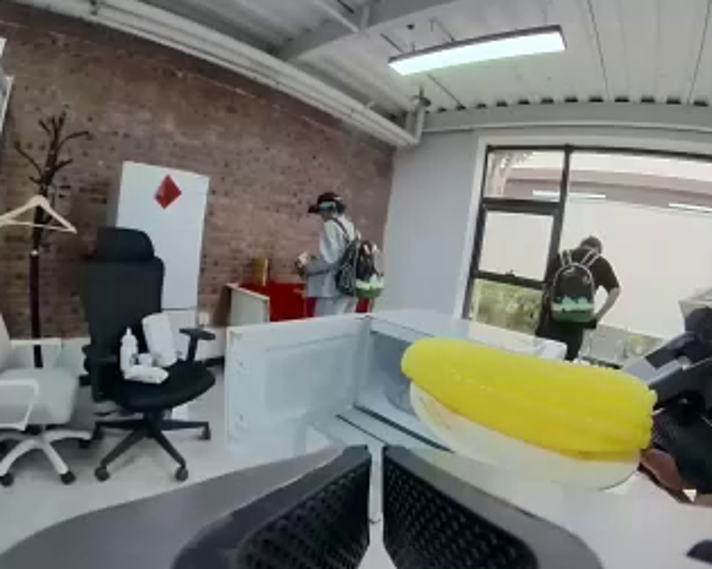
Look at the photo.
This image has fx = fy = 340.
> Of the surface at (x=484, y=359) and the microwave at (x=314, y=375), which one is farther from the camera? Answer in a sentence.
The microwave at (x=314, y=375), it's more distant.
> Which object lies further away from the lens, the surface at (x=486, y=64) or the corn at (x=527, y=395)? Answer in a sentence.
The surface at (x=486, y=64) sits farther back.
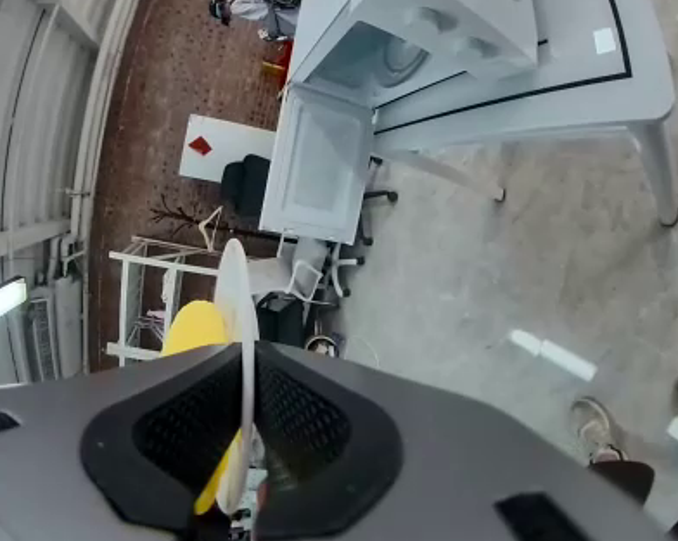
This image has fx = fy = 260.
> Which object lies further away from the lens, the surface at (x=476, y=341) or the surface at (x=66, y=180)? Answer in a sentence.
The surface at (x=66, y=180) sits farther back.
